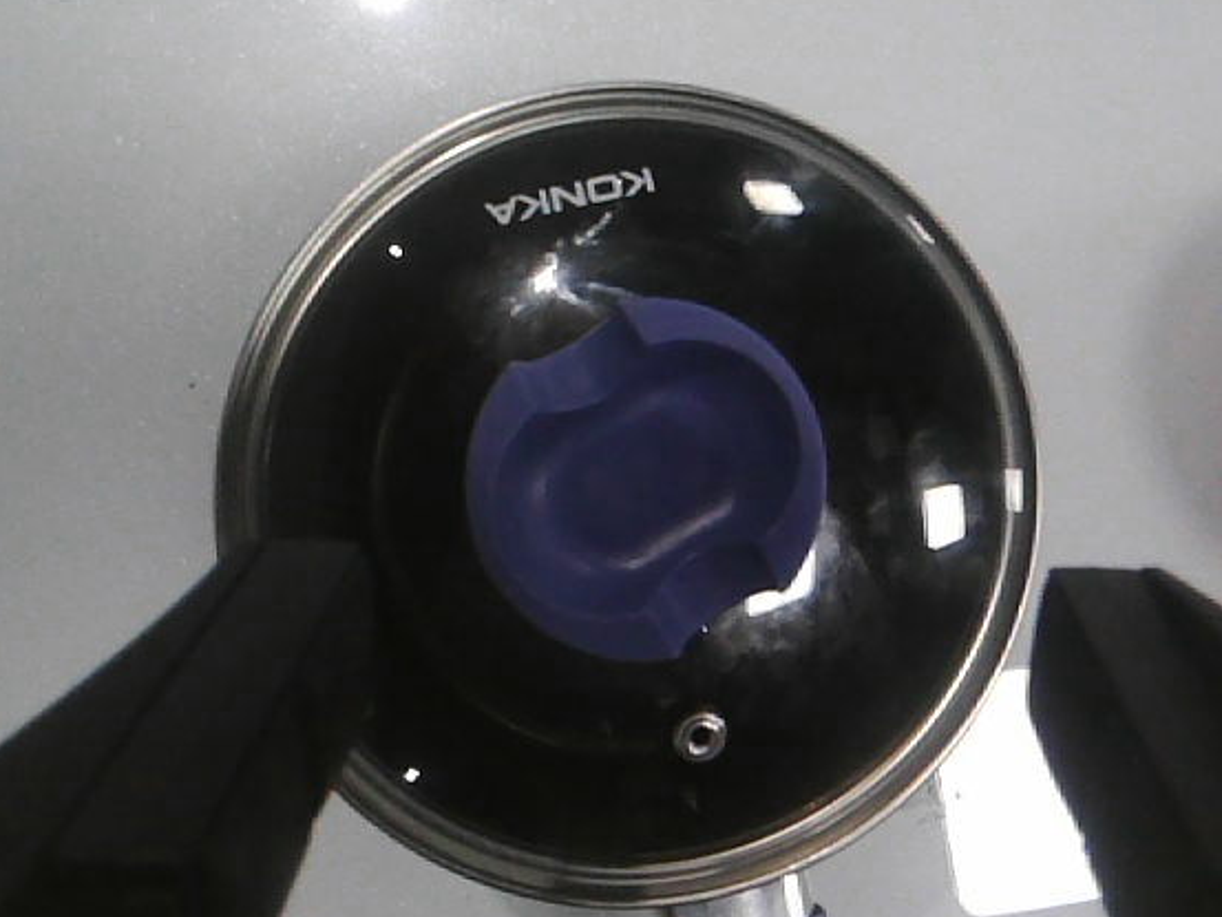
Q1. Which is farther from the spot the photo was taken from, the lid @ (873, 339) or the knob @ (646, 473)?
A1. the lid

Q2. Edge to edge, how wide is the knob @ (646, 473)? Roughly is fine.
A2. roughly 6 cm

